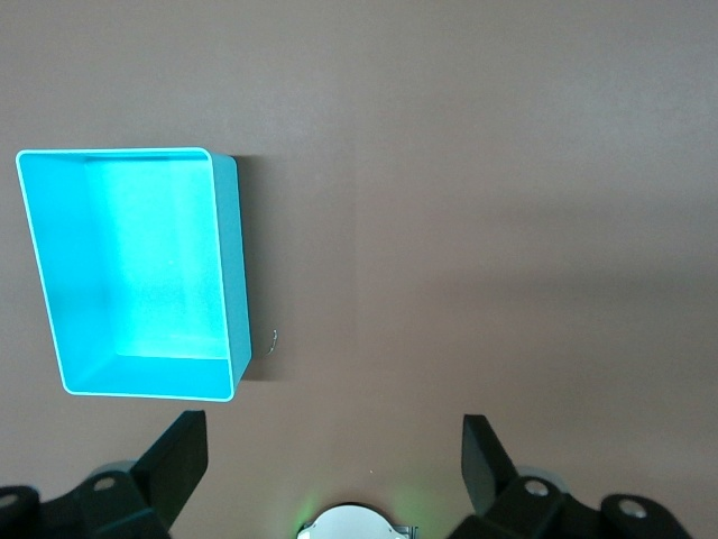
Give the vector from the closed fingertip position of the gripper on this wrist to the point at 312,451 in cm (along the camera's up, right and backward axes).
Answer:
(-22.3, -7.0, -53.3)

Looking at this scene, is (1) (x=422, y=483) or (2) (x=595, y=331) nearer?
(2) (x=595, y=331)

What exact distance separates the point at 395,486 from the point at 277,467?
0.639 feet

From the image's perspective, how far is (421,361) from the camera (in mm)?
639

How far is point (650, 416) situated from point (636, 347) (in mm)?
114

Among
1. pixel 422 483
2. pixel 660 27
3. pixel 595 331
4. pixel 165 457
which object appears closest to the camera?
pixel 165 457

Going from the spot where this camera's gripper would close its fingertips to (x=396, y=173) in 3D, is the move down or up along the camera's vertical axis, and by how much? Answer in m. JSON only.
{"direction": "up", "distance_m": 0.194}

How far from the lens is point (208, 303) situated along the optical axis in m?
0.646

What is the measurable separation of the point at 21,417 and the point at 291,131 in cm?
66.2

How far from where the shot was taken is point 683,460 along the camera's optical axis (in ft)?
2.123

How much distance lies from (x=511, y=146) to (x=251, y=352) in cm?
46.6

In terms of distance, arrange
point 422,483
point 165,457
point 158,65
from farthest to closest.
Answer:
1. point 422,483
2. point 158,65
3. point 165,457

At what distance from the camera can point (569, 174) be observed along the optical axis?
1.817 ft

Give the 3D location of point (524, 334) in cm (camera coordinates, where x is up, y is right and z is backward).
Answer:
(-8.5, 23.0, -61.5)

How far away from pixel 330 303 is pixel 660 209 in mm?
454

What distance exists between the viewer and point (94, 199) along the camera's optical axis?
2.031 ft

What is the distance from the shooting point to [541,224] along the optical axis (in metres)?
0.573

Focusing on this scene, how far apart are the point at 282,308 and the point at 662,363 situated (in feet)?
1.796

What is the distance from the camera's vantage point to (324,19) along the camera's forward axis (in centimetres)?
52.9

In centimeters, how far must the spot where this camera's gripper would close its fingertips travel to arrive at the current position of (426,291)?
45.9

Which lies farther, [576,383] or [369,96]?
[576,383]

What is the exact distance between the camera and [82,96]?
57.8cm

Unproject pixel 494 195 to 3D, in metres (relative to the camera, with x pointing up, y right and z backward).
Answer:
(0.103, 0.172, -0.568)

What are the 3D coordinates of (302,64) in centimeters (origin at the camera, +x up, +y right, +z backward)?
(26.4, -7.6, -54.5)

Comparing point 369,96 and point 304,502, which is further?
point 304,502

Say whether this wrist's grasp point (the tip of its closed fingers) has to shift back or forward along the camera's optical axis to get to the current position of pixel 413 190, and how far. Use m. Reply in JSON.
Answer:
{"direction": "forward", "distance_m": 0.411}

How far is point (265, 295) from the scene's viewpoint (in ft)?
2.077
